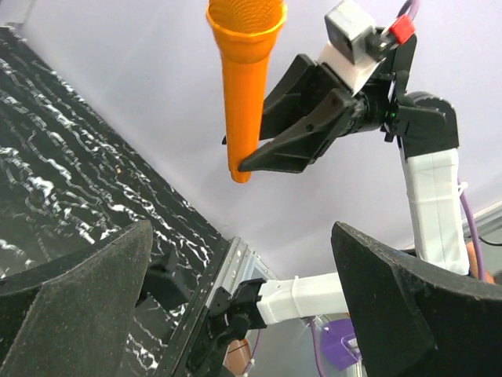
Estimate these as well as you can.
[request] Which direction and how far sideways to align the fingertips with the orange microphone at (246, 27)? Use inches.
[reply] Right: 0.1 in
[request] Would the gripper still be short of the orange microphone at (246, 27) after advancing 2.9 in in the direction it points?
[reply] Yes
